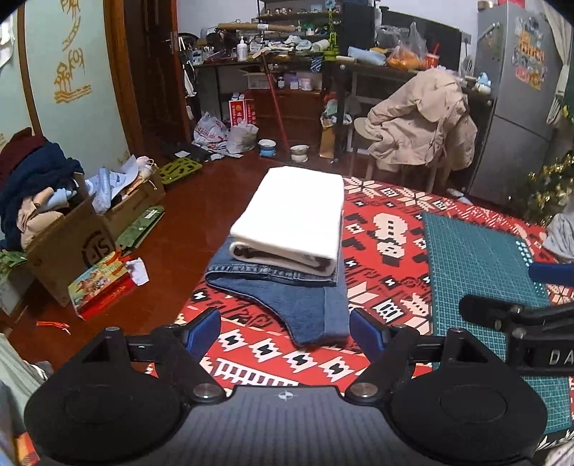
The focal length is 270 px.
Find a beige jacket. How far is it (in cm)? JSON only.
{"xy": [425, 118], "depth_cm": 91.8}
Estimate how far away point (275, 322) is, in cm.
33.8
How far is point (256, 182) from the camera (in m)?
1.616
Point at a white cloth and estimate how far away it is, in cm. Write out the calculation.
Pixel: (291, 217)
Edges: (245, 210), (340, 227)
Span in pixels = sqrt((340 - 245)^2 + (227 - 210)^2) = 97 px
Actual span: about 13.5 cm
Depth = focal length * actual span / span in pixels = 270 * 13.5 / 97 = 37.6 cm
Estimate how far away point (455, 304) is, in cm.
34.8
